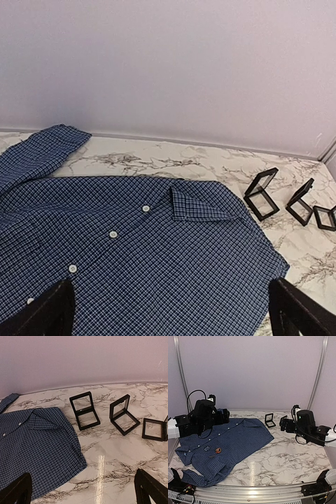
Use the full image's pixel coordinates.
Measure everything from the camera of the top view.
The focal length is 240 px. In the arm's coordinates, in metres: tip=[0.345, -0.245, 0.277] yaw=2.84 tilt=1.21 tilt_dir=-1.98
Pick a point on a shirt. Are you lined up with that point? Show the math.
Shirt: pixel (150, 260)
Going straight down, the gripper lands at: (120, 335)
Gap right in the picture ≈ 0.040 m
Gap up in the picture ≈ 0.124 m
Picture right, in the arm's axes = (cos(yaw), sin(yaw)) = (cos(2.84), sin(2.84)) = (-0.955, 0.297)
Picture up, in the arm's axes = (-sin(yaw), cos(yaw)) = (-0.297, -0.955)
Move = gap right × picture right + gap up × picture up = 0.040 × (-0.955, 0.297) + 0.124 × (-0.297, -0.955) = (-0.075, -0.107) m
New position = tip + move = (0.345, -0.245) + (-0.075, -0.107) = (0.270, -0.352) m
Length of the move = √((-0.075)² + (-0.107)²) = 0.131 m
Lined up (within 0.02 m)? 0.131 ≥ 0.02, so no
